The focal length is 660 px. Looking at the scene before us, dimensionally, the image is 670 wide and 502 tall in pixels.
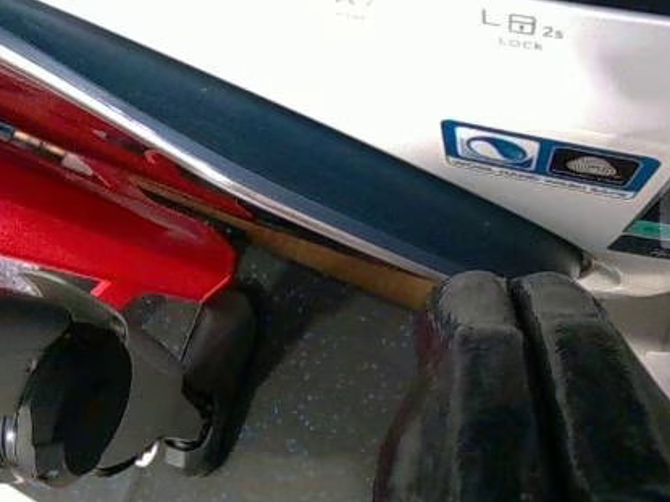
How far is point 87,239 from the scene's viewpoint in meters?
0.505

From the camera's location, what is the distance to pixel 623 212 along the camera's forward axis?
0.536 feet

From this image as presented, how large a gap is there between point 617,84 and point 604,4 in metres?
0.019

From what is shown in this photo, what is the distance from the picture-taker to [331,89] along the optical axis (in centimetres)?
15.0

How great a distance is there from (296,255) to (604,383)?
624 mm

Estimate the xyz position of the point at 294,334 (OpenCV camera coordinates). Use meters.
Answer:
(-0.040, 0.086, 0.670)

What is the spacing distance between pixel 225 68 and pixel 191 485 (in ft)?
1.984

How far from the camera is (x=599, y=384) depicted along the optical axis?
0.203 ft

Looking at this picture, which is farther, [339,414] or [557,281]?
[339,414]

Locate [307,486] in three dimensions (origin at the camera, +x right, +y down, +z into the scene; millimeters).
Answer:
(-26, 236, 649)

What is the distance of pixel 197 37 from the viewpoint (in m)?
0.149

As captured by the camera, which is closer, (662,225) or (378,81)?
(378,81)

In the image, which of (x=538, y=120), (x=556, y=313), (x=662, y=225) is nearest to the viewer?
(x=556, y=313)

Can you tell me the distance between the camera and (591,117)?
0.122m

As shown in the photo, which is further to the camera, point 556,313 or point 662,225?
point 662,225

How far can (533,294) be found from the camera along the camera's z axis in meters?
0.083

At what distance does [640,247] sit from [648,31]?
0.351 ft

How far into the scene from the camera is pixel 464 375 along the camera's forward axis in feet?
0.213

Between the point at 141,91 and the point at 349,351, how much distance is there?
0.509m

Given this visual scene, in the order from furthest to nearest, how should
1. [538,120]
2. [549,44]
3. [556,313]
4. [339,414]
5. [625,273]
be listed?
[339,414]
[625,273]
[538,120]
[549,44]
[556,313]

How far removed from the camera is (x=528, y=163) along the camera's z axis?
0.497 feet

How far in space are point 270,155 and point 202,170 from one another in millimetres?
18

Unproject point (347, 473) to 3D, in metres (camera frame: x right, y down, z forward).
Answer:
(0.014, 0.220, 0.638)
